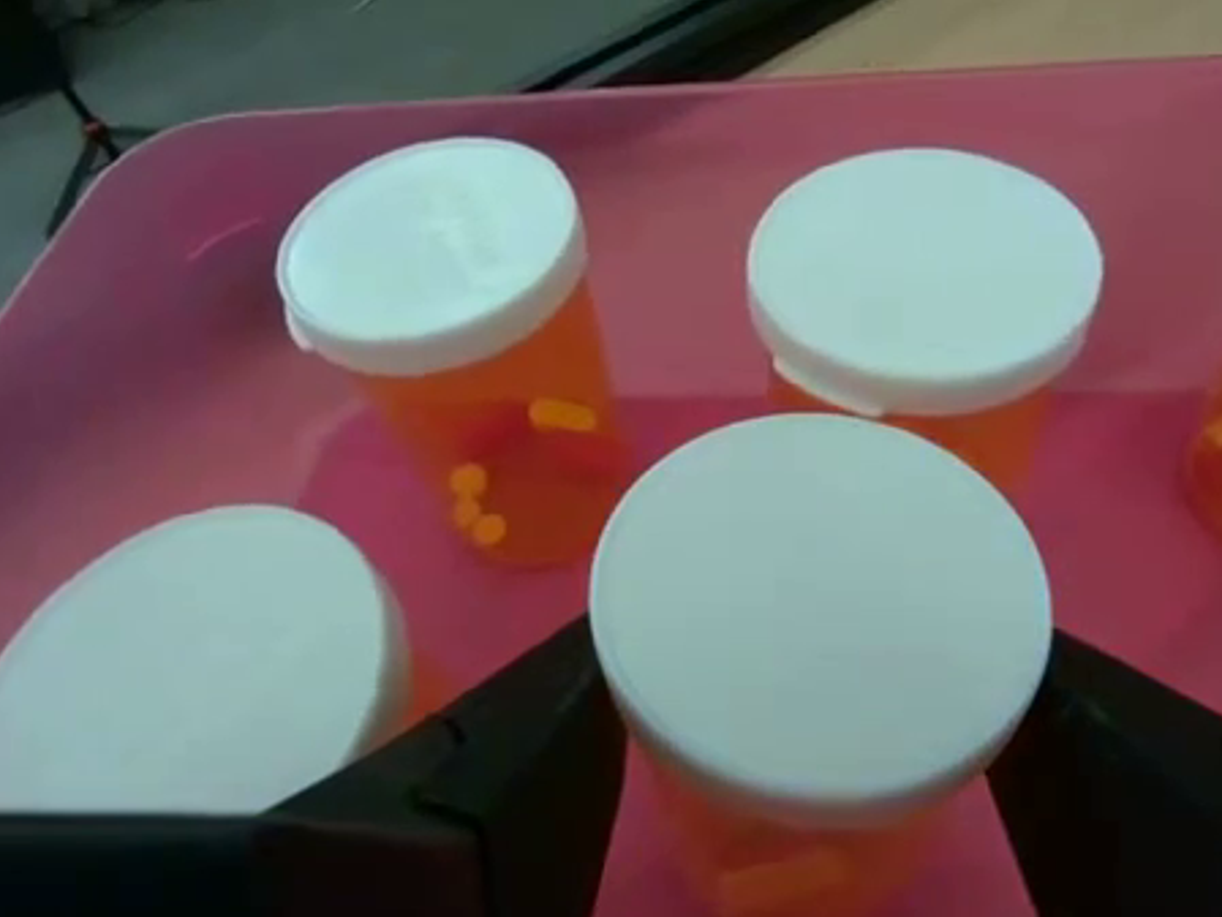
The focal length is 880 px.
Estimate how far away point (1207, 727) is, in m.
0.07
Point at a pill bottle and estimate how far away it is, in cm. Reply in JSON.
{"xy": [434, 259], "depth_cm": 12.6}
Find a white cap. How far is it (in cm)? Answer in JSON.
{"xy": [823, 586], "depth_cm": 7.9}
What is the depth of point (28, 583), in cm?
13.5
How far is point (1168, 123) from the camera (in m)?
0.14
